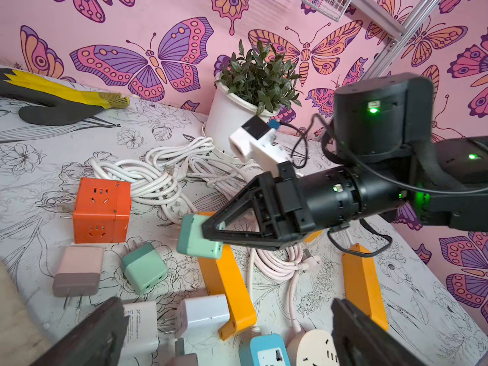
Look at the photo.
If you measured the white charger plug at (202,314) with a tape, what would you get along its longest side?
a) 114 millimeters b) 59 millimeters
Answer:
b
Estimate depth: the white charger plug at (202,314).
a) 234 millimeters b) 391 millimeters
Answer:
a
